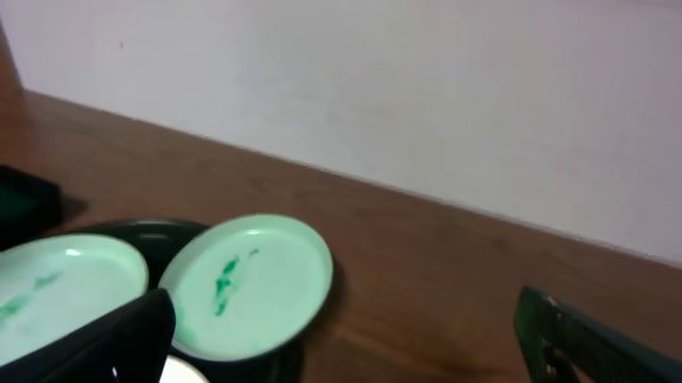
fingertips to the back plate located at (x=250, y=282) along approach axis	24 centimeters
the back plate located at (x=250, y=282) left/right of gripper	left
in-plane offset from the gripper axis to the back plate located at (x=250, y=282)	10 centimeters to the left, 18 centimeters down
